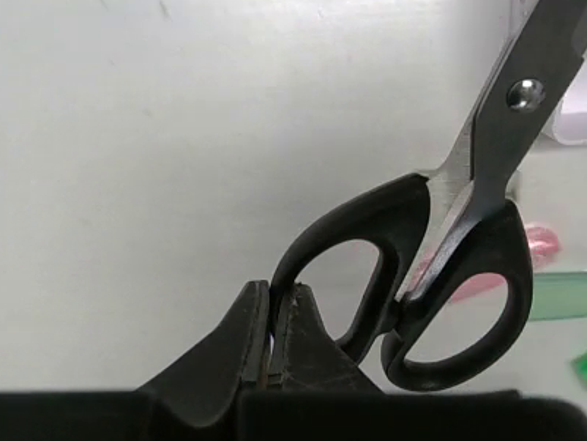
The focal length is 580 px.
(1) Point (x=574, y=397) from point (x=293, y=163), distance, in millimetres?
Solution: 226 millimeters
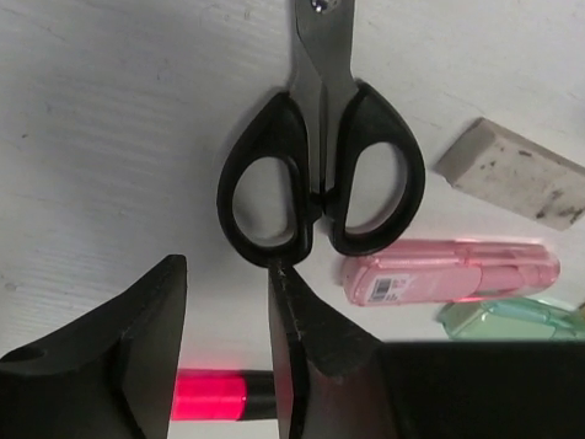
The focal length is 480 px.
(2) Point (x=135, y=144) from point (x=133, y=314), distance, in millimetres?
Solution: 59 millimeters
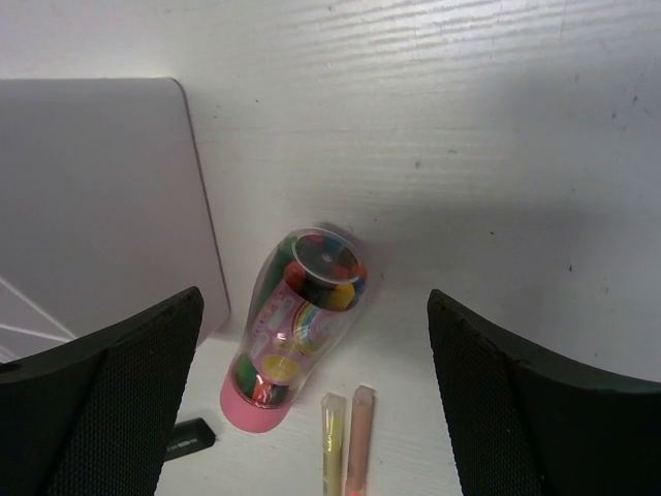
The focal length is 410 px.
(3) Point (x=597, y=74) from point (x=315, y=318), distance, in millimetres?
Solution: 137 millimeters
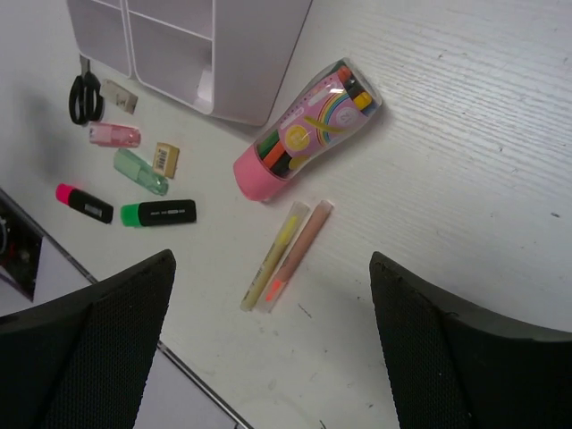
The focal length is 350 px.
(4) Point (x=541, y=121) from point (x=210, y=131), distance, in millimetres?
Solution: 270 millimeters
